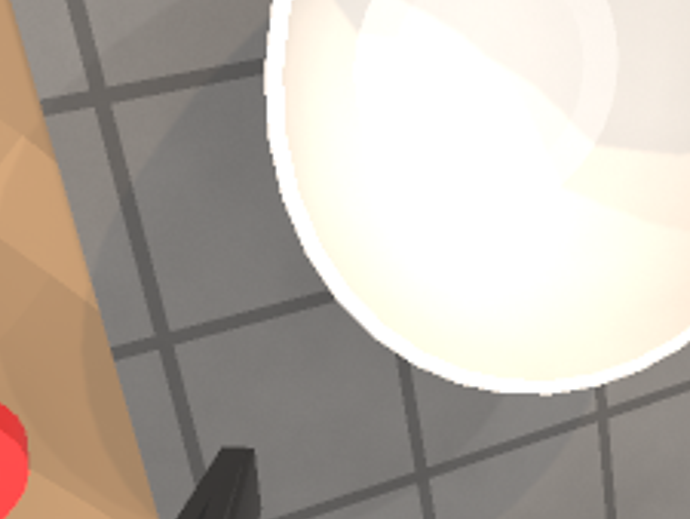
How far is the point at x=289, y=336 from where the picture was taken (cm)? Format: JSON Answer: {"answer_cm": 23.2}
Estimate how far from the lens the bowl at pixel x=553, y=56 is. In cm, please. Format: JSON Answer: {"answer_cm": 23.0}
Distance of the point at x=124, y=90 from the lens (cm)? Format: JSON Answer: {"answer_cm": 20.8}
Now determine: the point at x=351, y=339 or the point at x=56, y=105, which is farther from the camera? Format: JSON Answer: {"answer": "point at x=351, y=339"}
